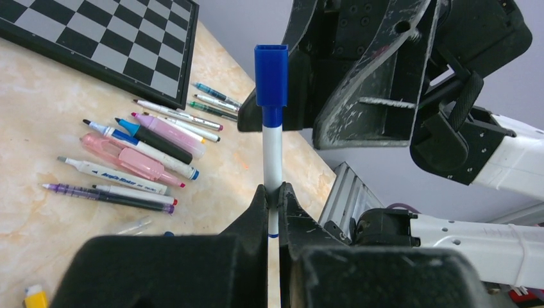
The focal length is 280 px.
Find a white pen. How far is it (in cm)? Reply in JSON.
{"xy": [85, 167], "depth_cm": 27.4}
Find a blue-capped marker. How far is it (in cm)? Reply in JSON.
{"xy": [271, 54], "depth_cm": 10.7}
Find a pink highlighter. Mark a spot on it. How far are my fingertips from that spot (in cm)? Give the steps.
Where the fingertips would meet: pixel (276, 190), depth ≈ 14.9 cm
Pink highlighter: pixel (110, 150), depth ≈ 29.9 cm
Forward = object depth - fingertip depth = 29.9 - 14.9 = 15.0 cm
Right of the fingertips ≈ -18.0 cm
Down from the fingertips ≈ -2.3 cm
Total distance = √(forward² + right² + down²) = √(15.0² + (-18.0)² + (-2.3)²) = 23.5 cm
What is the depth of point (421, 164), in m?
0.251
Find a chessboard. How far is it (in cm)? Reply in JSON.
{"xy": [123, 40], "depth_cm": 38.2}
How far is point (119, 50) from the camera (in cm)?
36.8
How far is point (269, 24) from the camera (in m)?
0.591
